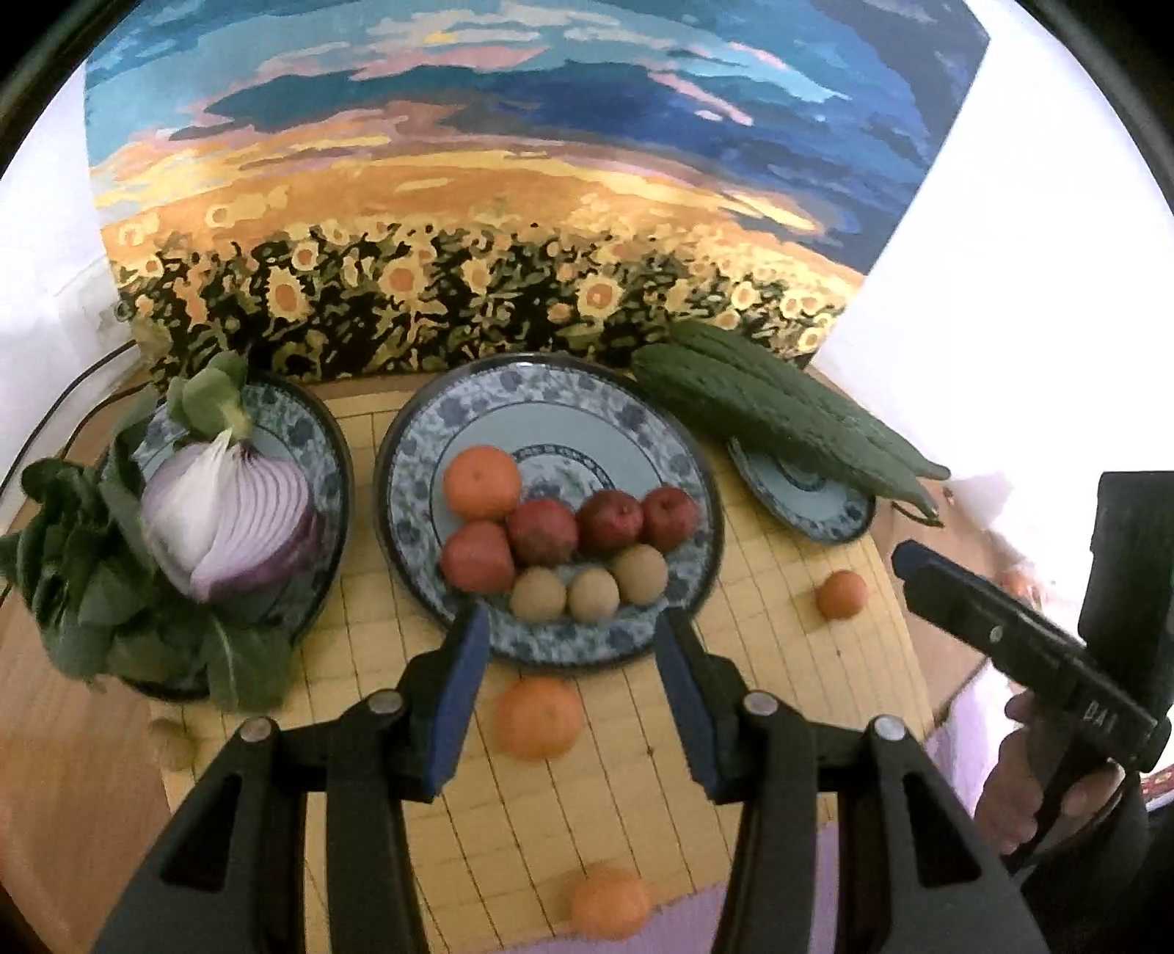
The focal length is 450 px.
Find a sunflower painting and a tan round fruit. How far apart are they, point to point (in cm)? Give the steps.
Sunflower painting: at (328, 190), depth ≈ 14.1 cm
Tan round fruit: at (642, 571), depth ≈ 19.5 cm
Gap across the image ≈ 21.6 cm
Depth gap = 19.5 - 14.1 = 5.4 cm
Straight-line distance = sqrt(gap across the image^2 + depth gap^2) = sqrt(21.6^2 + 5.4^2) = 22.3 cm
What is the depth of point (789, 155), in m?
0.171
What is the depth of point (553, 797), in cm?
16.3
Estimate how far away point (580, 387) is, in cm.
25.7
